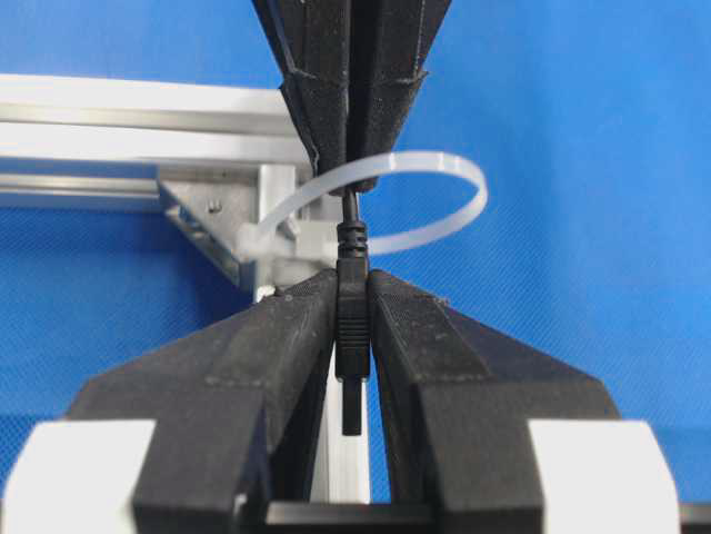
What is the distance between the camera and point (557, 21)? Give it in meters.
0.297 meters.

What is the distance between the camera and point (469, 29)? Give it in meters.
0.289 meters.

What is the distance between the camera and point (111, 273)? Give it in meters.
0.219 meters.

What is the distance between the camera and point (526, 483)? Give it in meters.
0.062 meters.

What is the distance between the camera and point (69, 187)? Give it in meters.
0.218 meters.

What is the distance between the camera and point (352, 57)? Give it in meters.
0.159 meters.

